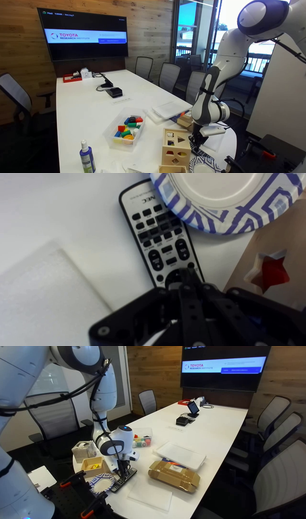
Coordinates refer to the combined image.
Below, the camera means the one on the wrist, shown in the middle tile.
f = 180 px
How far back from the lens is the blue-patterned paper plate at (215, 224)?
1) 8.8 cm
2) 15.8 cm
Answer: 2
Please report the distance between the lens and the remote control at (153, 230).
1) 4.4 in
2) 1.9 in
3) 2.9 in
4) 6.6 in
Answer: 4
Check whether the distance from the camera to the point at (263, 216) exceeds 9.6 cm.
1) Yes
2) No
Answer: 1
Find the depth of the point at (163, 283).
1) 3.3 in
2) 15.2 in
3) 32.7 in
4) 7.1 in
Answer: 4
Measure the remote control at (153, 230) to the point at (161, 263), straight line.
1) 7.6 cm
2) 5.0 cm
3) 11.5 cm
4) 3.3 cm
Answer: 4
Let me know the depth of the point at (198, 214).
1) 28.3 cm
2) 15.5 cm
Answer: 2
